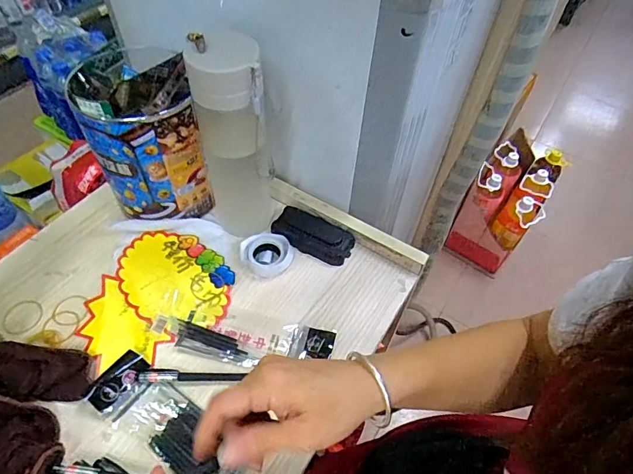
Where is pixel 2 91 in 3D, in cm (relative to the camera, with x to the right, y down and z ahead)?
(-120.9, -56.0, 163.9)

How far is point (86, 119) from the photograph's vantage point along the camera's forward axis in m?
0.44

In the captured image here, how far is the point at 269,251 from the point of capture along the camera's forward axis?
1.798 feet

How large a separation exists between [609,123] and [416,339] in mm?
1371

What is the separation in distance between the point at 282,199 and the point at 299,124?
108 mm

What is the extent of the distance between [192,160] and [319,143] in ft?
0.57

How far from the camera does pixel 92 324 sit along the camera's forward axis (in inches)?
19.10

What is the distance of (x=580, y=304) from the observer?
32.2cm

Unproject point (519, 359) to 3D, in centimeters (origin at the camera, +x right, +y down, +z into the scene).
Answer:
(17.6, 10.6, 37.0)

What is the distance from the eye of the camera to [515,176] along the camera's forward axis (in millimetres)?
1182

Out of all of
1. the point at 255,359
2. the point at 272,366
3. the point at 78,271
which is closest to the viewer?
the point at 272,366

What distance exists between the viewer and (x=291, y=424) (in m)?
0.29

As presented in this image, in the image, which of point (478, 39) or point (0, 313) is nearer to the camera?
point (0, 313)

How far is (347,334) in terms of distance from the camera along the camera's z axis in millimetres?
494

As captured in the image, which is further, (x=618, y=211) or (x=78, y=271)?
(x=618, y=211)

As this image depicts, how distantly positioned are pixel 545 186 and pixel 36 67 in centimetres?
127.5

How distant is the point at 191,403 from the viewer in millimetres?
442

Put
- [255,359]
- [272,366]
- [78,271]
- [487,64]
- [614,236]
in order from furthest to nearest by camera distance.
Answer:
[614,236], [487,64], [78,271], [255,359], [272,366]

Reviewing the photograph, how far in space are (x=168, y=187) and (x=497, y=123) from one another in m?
0.51

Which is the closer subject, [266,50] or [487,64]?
[266,50]

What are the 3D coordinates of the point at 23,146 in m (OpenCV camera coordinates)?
(-1.198, -0.371, 1.740)

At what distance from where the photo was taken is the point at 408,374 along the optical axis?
0.33m

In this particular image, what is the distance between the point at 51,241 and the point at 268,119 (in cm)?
32.2
